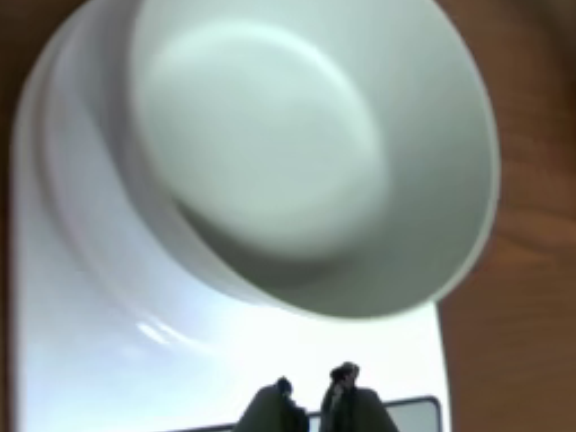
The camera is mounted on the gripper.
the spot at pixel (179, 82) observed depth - 23.0 cm
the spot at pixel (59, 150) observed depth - 21.1 cm
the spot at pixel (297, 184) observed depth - 24.7 cm
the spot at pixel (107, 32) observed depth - 22.5 cm
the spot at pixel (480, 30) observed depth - 37.2 cm
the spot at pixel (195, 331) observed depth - 22.6 cm
